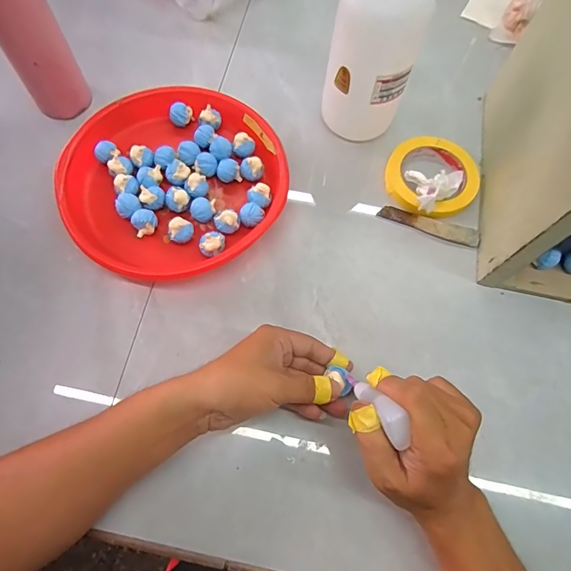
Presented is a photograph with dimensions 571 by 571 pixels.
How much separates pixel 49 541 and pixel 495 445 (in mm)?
408

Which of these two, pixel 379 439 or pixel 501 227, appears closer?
pixel 379 439

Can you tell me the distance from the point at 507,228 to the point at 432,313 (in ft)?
0.371

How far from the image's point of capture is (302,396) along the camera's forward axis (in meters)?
0.352

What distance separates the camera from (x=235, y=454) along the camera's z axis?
1.278ft

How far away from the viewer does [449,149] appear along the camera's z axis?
1.701 feet

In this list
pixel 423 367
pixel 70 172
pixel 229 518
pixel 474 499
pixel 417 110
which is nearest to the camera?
pixel 474 499

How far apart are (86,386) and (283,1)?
605mm

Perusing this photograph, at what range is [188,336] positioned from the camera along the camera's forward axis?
430mm

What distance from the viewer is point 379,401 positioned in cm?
31.4

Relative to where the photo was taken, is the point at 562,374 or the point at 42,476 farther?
the point at 562,374

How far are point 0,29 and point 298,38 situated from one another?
378mm

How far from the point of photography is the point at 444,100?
56.7 cm

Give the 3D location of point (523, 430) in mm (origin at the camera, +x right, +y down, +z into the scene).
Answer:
(235, 143, 410)

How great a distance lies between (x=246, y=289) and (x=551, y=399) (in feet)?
1.099

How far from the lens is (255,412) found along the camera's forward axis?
339 mm

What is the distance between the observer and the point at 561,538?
376 millimetres

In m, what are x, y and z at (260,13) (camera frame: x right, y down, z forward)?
(-0.037, -0.404, 0.616)

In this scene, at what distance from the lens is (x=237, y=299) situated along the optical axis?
0.448 meters

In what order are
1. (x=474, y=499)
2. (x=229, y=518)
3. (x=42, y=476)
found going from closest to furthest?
(x=42, y=476), (x=474, y=499), (x=229, y=518)

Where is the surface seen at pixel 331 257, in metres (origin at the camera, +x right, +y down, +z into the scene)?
(0.053, -0.032, 0.471)

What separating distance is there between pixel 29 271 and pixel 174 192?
177 millimetres

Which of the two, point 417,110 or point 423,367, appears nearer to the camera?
point 423,367
